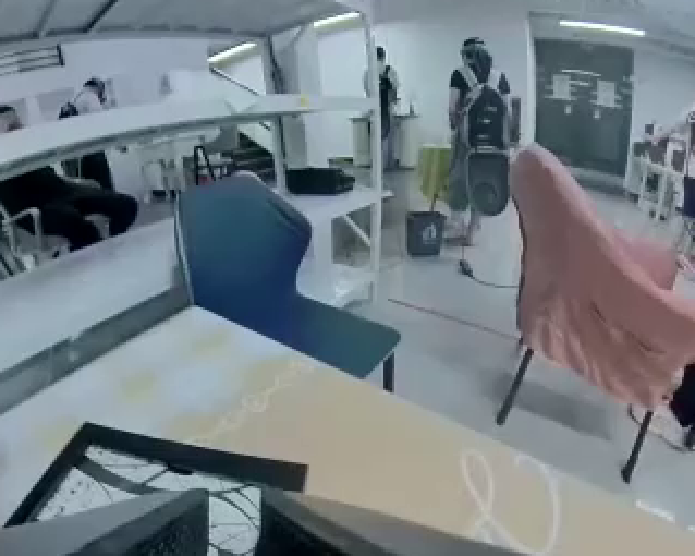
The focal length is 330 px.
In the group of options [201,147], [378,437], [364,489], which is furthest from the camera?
[201,147]

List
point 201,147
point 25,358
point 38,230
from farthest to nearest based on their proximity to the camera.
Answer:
point 201,147 → point 38,230 → point 25,358

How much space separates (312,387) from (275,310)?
2.490 ft

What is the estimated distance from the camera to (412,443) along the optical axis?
190 millimetres

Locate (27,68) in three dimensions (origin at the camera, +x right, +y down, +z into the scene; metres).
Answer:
(-5.168, -4.120, 3.616)

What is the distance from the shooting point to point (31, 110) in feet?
12.54

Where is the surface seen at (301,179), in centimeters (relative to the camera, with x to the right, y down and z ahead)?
(-20.2, -47.1, 157.3)

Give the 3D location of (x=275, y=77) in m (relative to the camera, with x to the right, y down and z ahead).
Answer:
(-0.324, -1.096, 1.666)

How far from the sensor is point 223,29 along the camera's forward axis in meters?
1.29

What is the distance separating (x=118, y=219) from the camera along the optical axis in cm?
166.5

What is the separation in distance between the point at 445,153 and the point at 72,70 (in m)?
6.43

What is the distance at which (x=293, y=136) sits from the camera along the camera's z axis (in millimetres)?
1801

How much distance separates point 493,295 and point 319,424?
2065 mm

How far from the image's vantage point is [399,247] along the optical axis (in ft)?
8.84

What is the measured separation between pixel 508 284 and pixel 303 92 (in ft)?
5.50

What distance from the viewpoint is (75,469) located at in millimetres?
138

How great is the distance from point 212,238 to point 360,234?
111.4 cm

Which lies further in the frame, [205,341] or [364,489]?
[205,341]

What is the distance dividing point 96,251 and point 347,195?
1.11 m

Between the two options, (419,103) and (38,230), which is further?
(419,103)

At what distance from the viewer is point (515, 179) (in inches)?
41.40

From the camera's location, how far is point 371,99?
146.6cm

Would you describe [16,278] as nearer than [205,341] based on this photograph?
No
